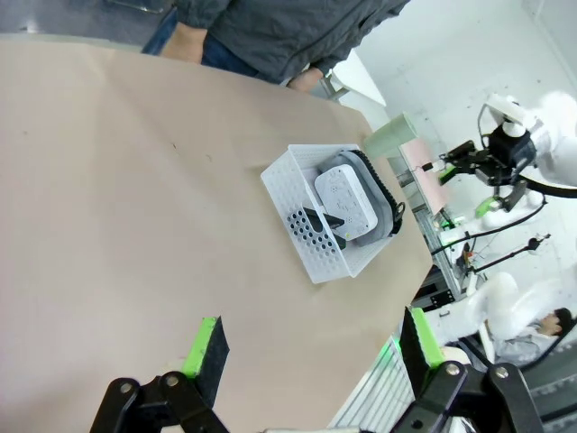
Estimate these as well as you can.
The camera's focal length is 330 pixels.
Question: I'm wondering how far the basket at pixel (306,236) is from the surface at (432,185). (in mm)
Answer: 2074mm

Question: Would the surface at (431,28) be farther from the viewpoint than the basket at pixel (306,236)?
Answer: yes

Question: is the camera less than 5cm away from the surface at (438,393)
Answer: no

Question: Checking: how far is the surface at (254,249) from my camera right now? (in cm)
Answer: 43.6cm

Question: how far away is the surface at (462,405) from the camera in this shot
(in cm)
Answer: 8.0cm

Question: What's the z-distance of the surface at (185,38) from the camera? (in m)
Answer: 0.529m

